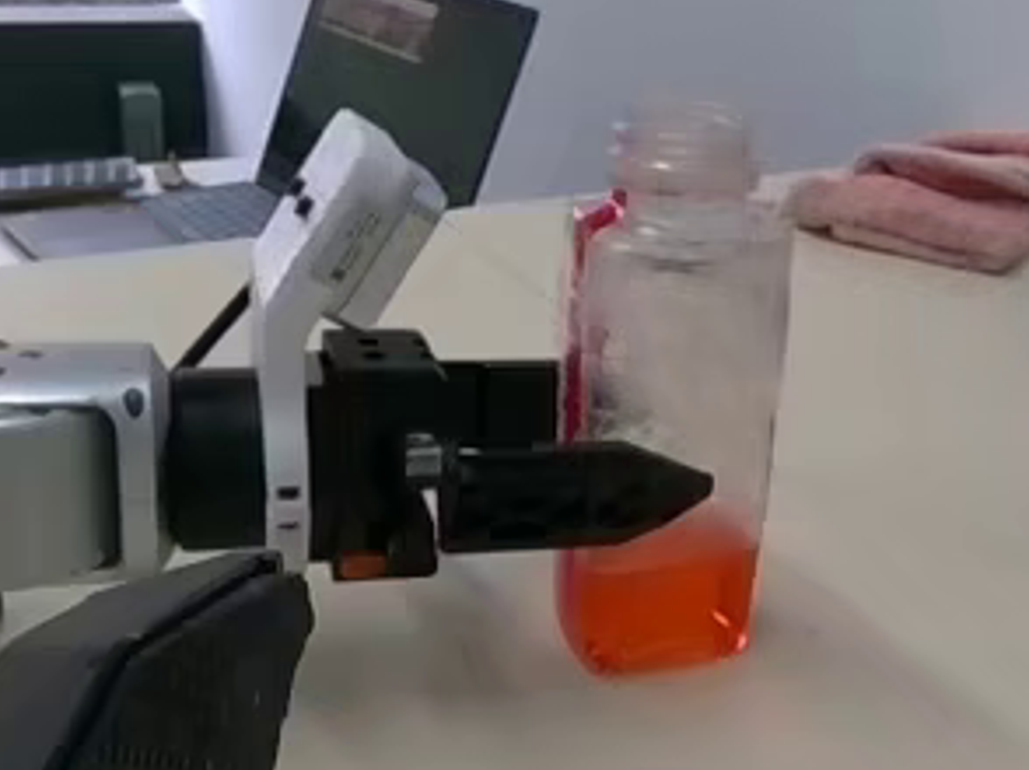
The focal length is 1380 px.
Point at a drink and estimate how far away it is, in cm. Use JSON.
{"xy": [666, 603], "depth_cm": 40.0}
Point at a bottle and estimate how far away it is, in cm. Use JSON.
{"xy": [680, 274], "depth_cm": 35.2}
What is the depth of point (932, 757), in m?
0.372
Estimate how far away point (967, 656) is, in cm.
41.6
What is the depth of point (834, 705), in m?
0.391
